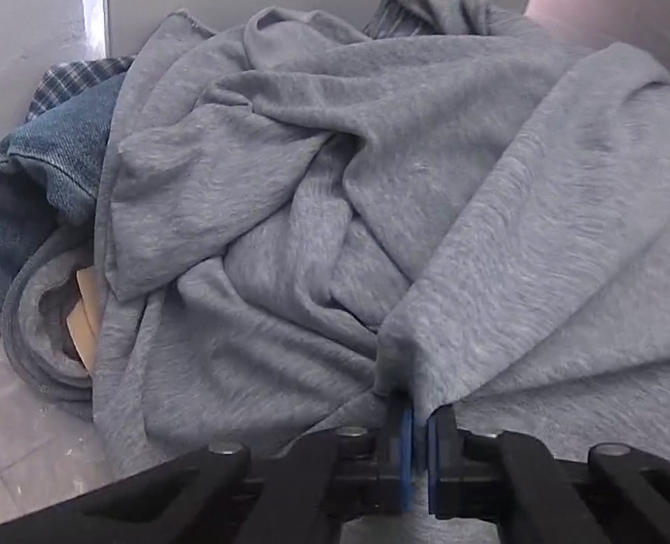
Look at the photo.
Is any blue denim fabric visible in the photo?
Yes, it is.
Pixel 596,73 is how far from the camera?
About 8.0in.
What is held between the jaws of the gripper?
A fold of grey fabric.
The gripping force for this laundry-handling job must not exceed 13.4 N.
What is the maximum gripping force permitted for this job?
The maximum permitted gripping force is 13.4 N.
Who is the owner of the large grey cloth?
The photo cannot show this.
